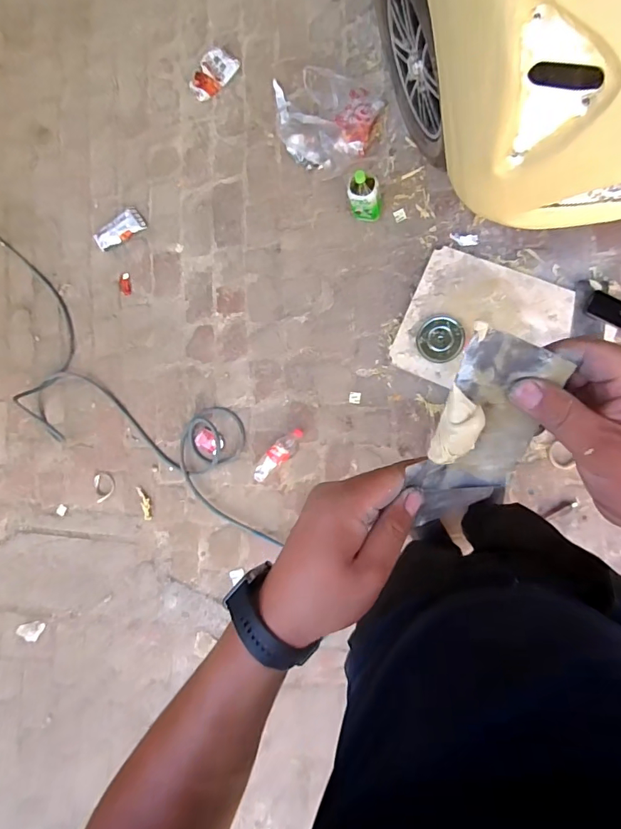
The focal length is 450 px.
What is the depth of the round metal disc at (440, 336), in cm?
136.1
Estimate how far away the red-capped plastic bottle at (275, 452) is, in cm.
146.9
